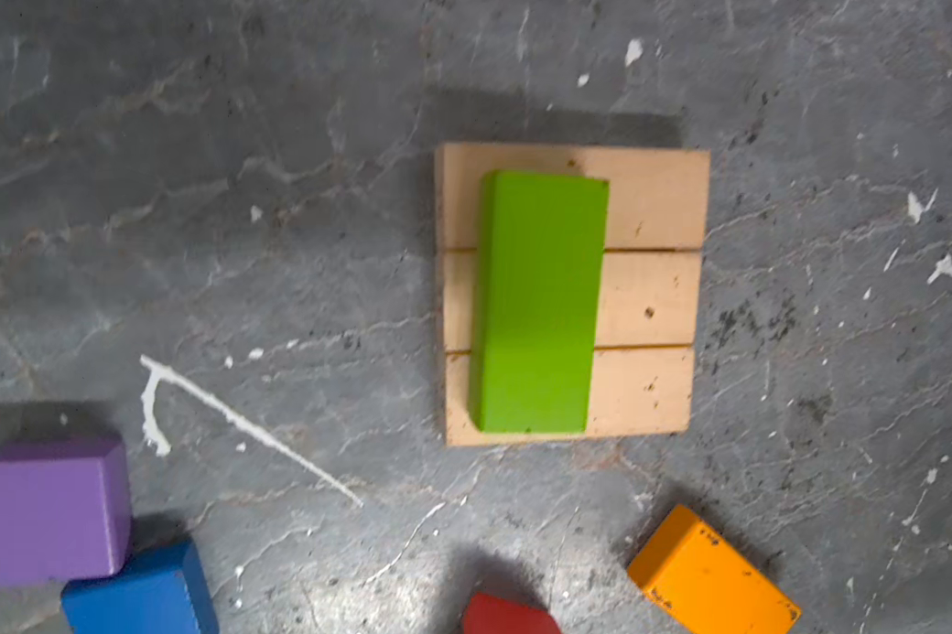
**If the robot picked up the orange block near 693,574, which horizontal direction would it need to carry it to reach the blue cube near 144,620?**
left

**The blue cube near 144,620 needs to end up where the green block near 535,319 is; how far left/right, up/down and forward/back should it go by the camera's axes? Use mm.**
right: 102; up: 73; back: 8

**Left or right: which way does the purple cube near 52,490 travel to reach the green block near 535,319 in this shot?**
right

